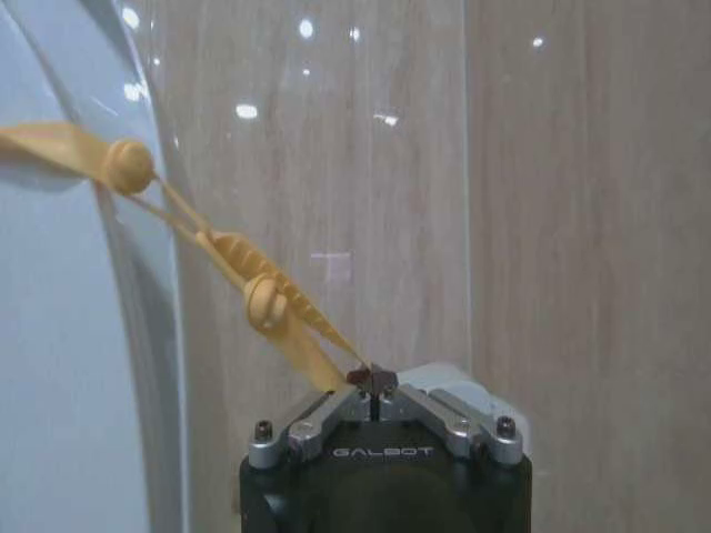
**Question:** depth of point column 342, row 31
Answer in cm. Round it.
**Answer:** 67

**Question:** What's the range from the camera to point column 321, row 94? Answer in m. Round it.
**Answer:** 0.66

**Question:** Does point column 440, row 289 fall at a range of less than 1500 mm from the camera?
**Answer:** yes

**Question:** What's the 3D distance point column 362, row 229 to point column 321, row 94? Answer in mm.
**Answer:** 201

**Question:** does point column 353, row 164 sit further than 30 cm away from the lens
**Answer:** yes

